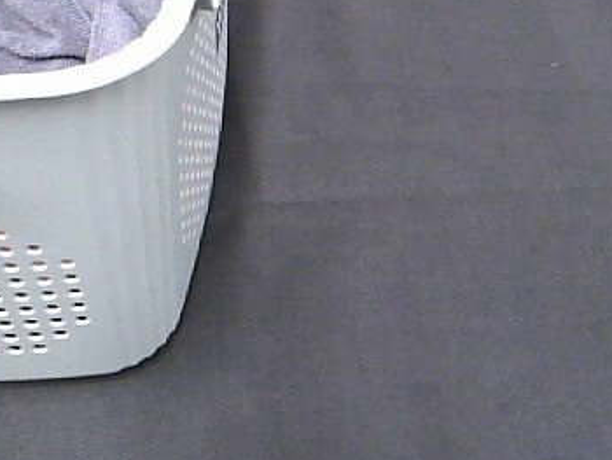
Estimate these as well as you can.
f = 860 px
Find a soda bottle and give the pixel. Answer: soda bottle not found
Find a grey basket. Give the pixel, then the depth in m. Answer: column 76, row 238, 0.310 m
